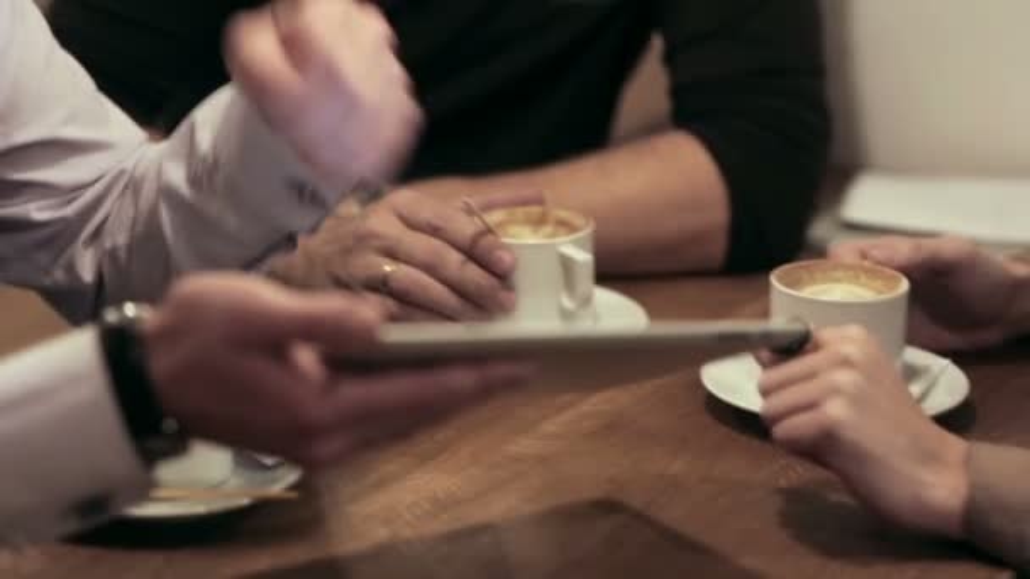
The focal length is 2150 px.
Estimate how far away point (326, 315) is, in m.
0.904
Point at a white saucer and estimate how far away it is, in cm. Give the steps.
Location: (919, 369)
Edges: (702, 380), (966, 383)
Size in the image = sqrt((966 - 702)^2 + (383 - 380)^2) = 264 px
Real size ≈ 16.0 cm
Depth = focal length * real size / size in the image = 2150 * 16.0 / 264 = 130.3 cm
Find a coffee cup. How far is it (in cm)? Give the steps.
Location: (844, 298)
Edges: (769, 281), (907, 314)
Size in the image = sqrt((907 - 769)^2 + (314 - 281)^2) = 142 px
Real size ≈ 8.4 cm
Depth = focal length * real size / size in the image = 2150 * 8.4 / 142 = 127.2 cm
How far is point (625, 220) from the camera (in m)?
1.556
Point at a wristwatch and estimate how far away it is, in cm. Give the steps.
Location: (138, 383)
Edges: (112, 307), (161, 459)
Size in the image = sqrt((161 - 112)^2 + (459 - 307)^2) = 160 px
Real size ≈ 7.0 cm
Depth = focal length * real size / size in the image = 2150 * 7.0 / 160 = 94.1 cm
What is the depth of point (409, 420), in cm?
94.5
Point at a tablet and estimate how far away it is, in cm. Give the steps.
Location: (578, 347)
Edges: (341, 361), (805, 344)
Size in the image = sqrt((805 - 341)^2 + (361 - 344)^2) = 464 px
Real size ≈ 21.5 cm
Depth = focal length * real size / size in the image = 2150 * 21.5 / 464 = 99.6 cm
